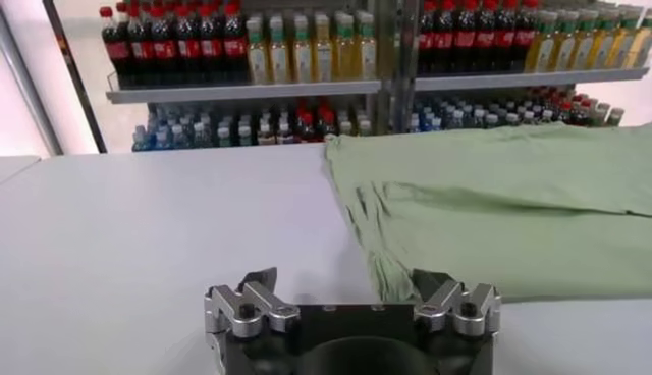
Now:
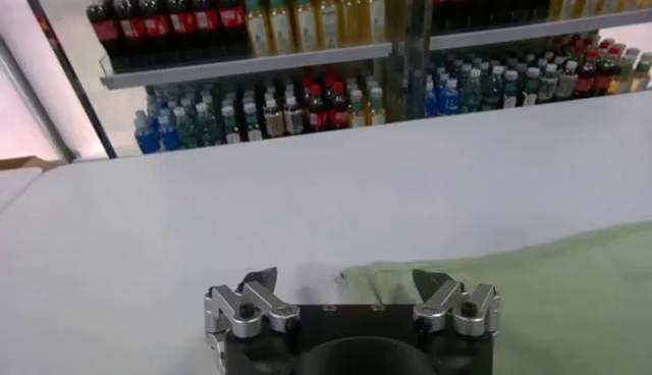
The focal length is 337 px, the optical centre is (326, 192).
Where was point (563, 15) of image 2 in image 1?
[539, 69]
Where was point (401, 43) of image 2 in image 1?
[389, 82]
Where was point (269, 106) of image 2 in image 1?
[263, 131]
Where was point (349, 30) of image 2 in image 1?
[342, 66]
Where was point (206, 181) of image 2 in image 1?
[186, 176]
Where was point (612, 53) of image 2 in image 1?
[585, 106]
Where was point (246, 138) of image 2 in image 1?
hidden
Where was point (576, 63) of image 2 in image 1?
[551, 112]
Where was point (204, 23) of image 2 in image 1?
[208, 50]
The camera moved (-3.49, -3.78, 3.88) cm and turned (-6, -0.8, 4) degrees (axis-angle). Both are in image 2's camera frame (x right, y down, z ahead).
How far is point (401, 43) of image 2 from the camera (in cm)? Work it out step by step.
Same point in image 1: (389, 82)
Lens distortion: small
Corrected for the turn = (389, 82) rotated by (6, 0.8, -4) degrees = (387, 37)
Shift in x = 387 - 401 = -14 px
Pixels from centre = 387 - 326 = 61 px
Depth = (focal length * move right - pixels from centre * move ahead) / shift = (337 * (-3.49) - 61 * 3.88) / (-14) = (-1176.13 - 236.68) / (-14) = -1412.81 / (-14) = 100.9 cm
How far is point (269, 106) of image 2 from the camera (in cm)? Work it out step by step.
Same point in image 1: (263, 131)
Lens distortion: small
Corrected for the turn = (263, 131) rotated by (6, 0.8, -4) degrees = (261, 98)
Shift in x = 261 - 269 = -8 px, too small to triangulate
Depth by eye ~ 111.9 cm
